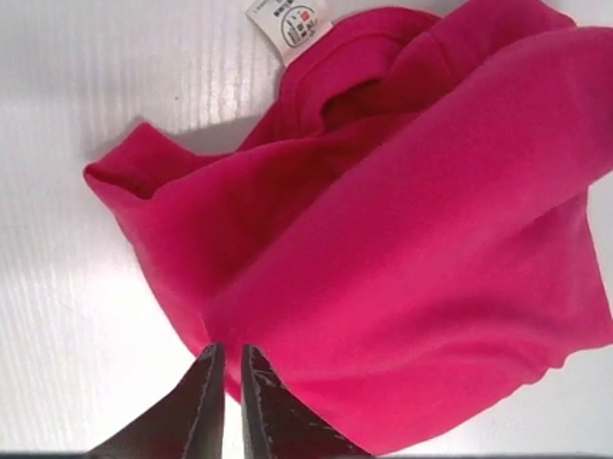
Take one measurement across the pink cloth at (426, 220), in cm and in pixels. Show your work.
Real span: about 18.2 cm
Edge pixels: (329, 33), (514, 389)
Span in the image = sqrt((514 - 329)^2 + (389 - 33)^2) = 401 px
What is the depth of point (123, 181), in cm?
22.5
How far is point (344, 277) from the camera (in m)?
0.171
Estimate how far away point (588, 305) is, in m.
0.251
